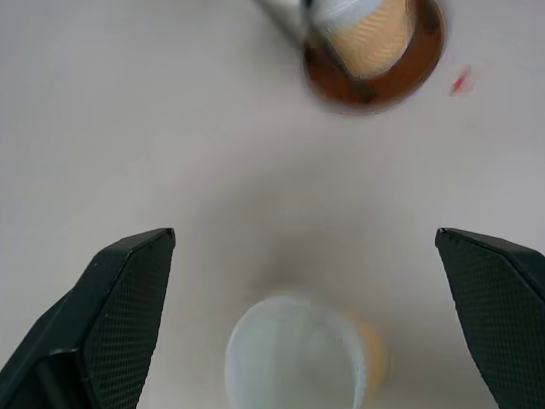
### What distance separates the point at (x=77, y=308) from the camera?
6.2 centimeters

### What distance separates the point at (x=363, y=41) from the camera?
23.2 centimeters

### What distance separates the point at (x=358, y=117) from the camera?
28.8 centimeters

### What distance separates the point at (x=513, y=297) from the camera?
7.3 centimeters

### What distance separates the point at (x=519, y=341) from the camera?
7.1 centimeters

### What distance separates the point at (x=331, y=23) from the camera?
21.3 centimeters

